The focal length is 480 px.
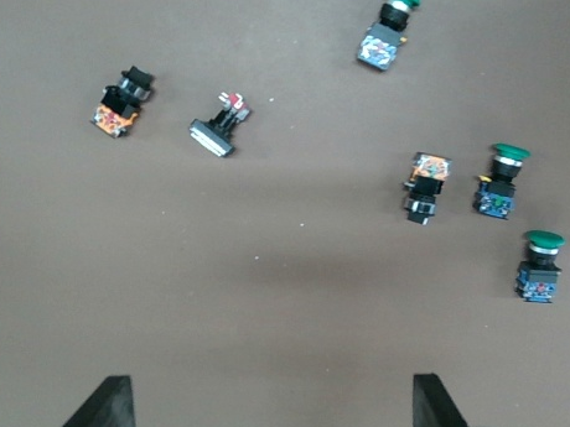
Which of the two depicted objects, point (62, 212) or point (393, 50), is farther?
point (62, 212)

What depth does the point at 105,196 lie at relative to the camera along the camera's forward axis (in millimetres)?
571

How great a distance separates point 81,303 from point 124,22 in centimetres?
33.9

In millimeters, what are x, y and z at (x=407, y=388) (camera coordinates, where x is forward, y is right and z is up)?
(600, 155, -222)

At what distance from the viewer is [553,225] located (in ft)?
1.78

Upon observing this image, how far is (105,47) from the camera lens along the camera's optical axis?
21.02 inches

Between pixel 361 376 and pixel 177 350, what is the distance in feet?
0.77

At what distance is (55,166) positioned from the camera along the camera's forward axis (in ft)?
1.86

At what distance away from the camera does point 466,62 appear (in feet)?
1.68

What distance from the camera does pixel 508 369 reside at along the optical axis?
0.59m

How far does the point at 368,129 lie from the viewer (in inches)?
21.02

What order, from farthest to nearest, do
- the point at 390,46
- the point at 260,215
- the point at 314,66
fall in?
1. the point at 260,215
2. the point at 314,66
3. the point at 390,46

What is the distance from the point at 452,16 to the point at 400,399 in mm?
460

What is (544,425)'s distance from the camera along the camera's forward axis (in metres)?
0.60

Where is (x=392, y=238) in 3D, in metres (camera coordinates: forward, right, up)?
(0.559, 0.126, -0.029)

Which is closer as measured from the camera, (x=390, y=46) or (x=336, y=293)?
(x=390, y=46)

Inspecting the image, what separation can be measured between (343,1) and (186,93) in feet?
0.65

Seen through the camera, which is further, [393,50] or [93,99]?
[93,99]

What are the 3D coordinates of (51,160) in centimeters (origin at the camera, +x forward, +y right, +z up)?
(56.6, -27.1, 6.2)

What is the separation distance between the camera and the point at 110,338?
2.008 ft

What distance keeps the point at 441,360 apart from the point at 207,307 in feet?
0.98

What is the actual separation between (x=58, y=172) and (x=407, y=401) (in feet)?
1.68

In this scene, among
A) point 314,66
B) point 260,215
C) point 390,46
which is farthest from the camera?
point 260,215
